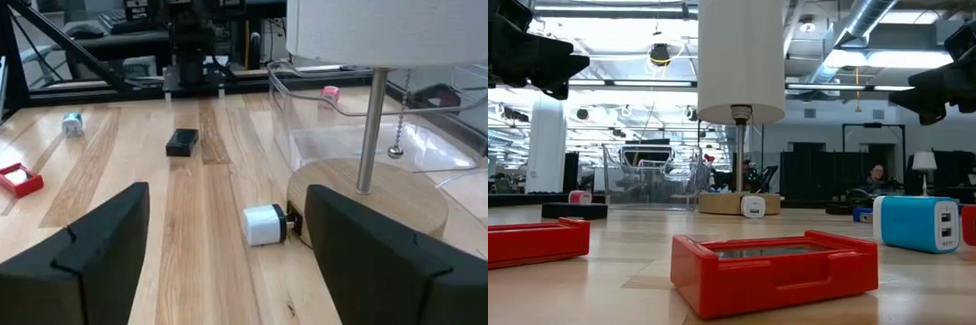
**Is the white plug at pixel (264, 224) further left than the gripper is? True or false?**
False

**camera to the white plug at pixel (264, 224) distance pls
Measure in inches.**
That's 13.1 inches.

**up or down in the cam view to aim at the white plug at pixel (264, 224)**
Down, toward the white plug at pixel (264, 224).

